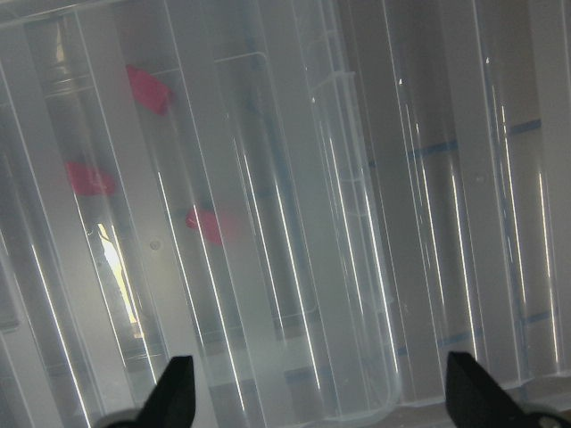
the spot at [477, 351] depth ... 52.7 centimeters
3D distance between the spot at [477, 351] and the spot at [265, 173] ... 35.3 centimeters
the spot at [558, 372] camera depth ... 53.7 centimeters
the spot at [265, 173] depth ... 47.4 centimeters
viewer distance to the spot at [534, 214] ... 50.3 centimeters
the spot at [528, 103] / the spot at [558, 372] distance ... 34.9 centimeters
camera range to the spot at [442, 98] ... 47.6 centimeters
